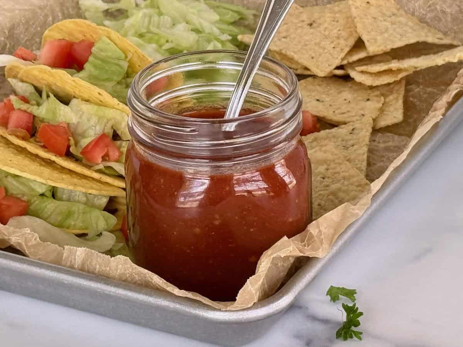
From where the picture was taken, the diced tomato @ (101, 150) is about 43.5 cm away.
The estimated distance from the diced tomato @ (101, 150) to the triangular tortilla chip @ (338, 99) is 13.6 cm.
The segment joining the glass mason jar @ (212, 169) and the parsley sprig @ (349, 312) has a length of 7.9 cm.
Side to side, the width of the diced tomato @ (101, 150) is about 1.7 cm.
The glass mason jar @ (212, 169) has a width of 6.8 cm.
